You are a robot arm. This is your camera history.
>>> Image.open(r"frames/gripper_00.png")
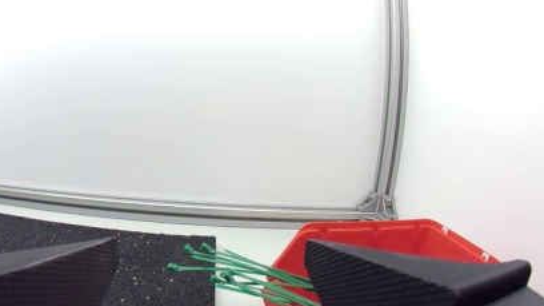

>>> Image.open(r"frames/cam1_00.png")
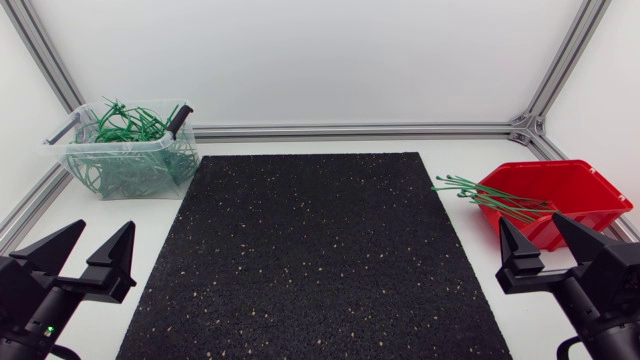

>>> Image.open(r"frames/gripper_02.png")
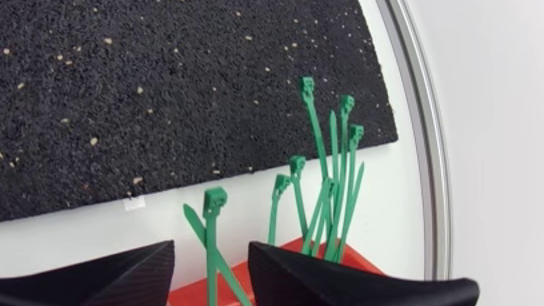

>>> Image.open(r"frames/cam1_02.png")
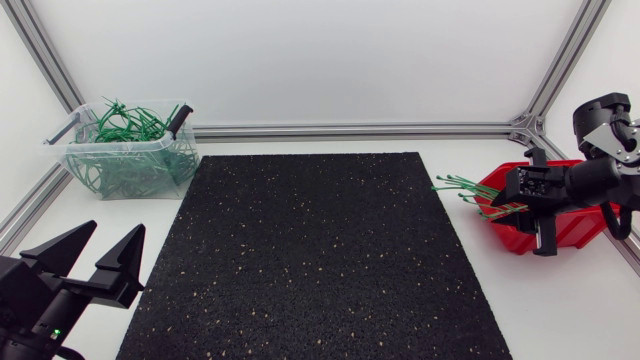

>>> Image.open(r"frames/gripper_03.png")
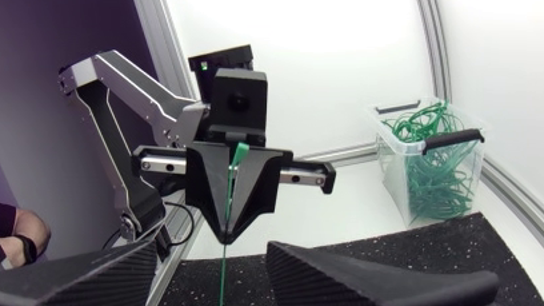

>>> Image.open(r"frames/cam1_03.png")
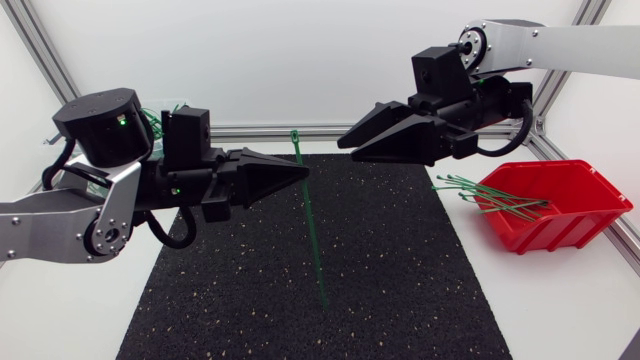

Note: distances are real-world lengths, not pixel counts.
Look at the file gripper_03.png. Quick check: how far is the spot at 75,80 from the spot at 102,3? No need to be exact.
217cm

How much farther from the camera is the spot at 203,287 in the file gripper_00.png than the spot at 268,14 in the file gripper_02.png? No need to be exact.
9cm

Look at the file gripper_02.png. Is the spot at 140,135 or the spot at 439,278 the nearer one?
the spot at 140,135

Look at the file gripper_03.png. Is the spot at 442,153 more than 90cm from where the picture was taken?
no

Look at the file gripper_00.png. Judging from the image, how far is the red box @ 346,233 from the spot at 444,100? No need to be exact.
34cm

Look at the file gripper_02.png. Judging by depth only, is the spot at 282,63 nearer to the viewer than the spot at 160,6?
no

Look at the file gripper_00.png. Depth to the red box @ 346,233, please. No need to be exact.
33cm

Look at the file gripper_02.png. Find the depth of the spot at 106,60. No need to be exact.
17cm

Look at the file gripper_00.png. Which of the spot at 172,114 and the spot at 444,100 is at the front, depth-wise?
the spot at 444,100

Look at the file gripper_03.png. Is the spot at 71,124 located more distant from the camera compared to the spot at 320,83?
yes

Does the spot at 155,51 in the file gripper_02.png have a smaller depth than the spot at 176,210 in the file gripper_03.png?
yes

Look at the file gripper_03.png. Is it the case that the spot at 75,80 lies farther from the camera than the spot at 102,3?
no

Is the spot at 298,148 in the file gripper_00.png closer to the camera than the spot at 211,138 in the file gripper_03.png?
no

